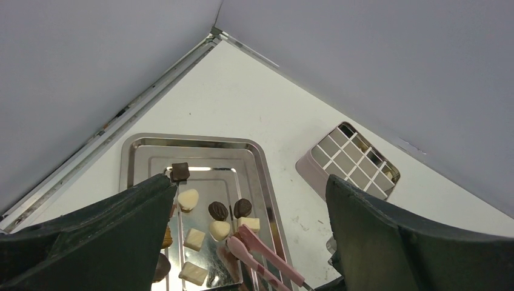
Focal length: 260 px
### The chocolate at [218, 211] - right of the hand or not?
No

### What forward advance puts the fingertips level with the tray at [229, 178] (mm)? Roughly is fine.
181

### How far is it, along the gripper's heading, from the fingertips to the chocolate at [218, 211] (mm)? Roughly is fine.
107

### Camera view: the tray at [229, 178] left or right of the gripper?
left

